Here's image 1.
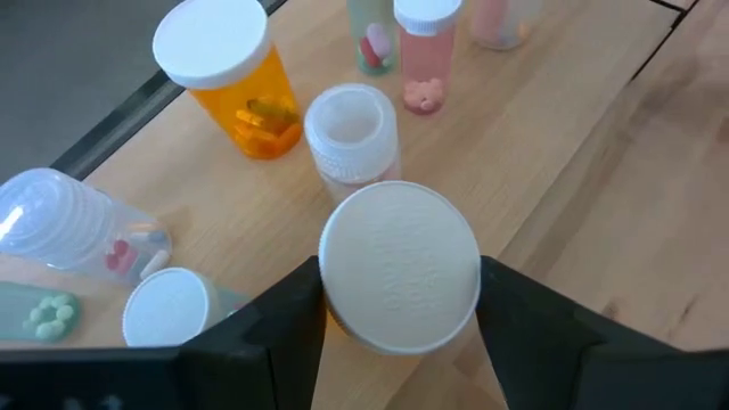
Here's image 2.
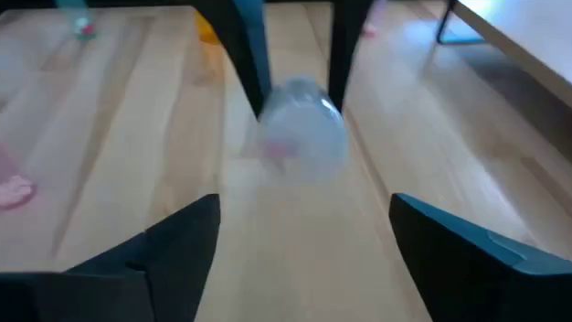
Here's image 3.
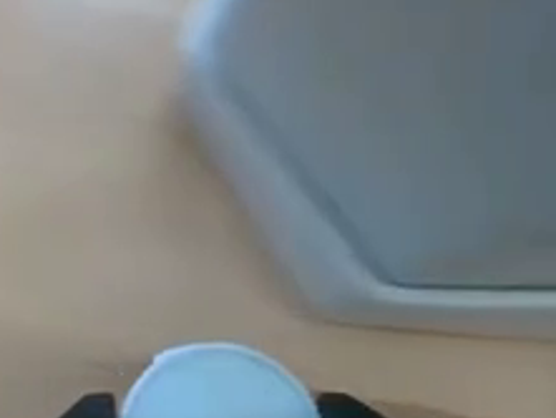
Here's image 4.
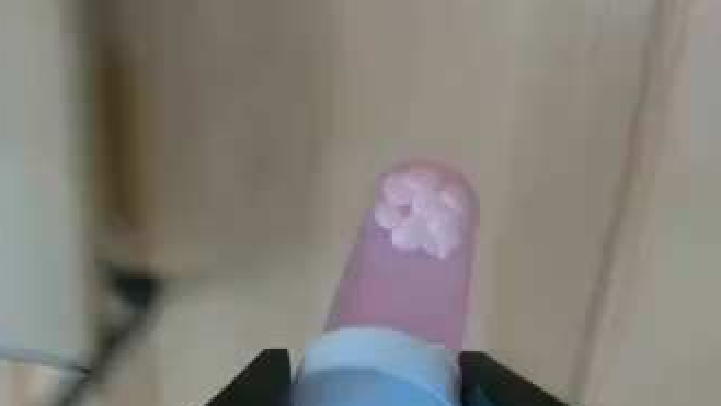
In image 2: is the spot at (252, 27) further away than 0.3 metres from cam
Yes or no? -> no
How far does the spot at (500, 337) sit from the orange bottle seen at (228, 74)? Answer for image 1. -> ~0.124 metres
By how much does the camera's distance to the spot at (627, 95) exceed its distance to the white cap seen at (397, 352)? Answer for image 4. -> Close to 0.090 metres.
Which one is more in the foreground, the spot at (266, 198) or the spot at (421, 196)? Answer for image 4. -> That's the spot at (421, 196).
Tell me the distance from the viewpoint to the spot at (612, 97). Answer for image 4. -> Roughly 0.191 metres from the viewpoint.
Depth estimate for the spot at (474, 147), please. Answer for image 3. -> About 0.130 metres from the camera.
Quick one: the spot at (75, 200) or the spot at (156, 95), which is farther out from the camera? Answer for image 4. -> The spot at (156, 95) is further.
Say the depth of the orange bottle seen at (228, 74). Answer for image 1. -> I'd say 0.134 metres.
